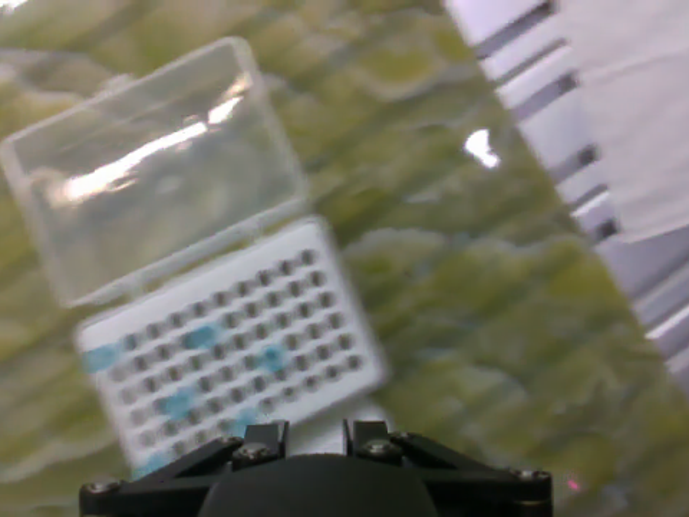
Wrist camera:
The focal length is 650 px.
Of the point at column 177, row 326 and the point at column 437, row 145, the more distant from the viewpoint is the point at column 437, row 145.
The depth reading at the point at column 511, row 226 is 14.1 inches.
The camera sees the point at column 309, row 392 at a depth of 11.7 inches.
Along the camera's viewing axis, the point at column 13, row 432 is 13.0 inches out.
